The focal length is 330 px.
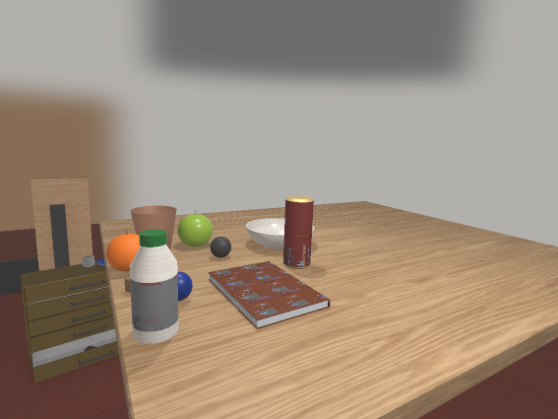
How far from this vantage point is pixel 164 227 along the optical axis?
26.68 inches

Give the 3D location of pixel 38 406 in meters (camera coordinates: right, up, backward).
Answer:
(-1.056, -0.866, -1.491)

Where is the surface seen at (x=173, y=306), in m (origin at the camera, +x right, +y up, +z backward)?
(-0.126, -0.115, -0.400)

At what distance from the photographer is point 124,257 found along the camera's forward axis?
1.849ft

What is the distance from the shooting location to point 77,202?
2.113m

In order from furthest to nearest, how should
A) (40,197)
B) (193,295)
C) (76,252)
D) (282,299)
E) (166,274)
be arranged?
(76,252) → (40,197) → (193,295) → (282,299) → (166,274)

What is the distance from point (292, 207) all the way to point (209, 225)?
21.9cm

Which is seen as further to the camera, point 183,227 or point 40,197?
point 40,197

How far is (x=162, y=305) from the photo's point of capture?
38.7cm

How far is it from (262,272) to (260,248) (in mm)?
168

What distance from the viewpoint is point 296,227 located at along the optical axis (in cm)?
61.2

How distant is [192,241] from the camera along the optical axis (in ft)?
2.335

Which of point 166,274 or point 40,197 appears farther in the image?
point 40,197

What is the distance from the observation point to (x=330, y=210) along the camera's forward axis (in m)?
1.198

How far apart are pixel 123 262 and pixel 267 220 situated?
1.188 ft

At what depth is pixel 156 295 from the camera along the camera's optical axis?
381mm

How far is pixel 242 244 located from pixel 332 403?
48.5 centimetres

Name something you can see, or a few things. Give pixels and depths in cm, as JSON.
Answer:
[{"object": "can", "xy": [298, 232], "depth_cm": 61.3}, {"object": "ball", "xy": [220, 246], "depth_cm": 65.7}, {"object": "bottle", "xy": [154, 289], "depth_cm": 37.8}, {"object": "book", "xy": [267, 293], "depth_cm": 49.9}]
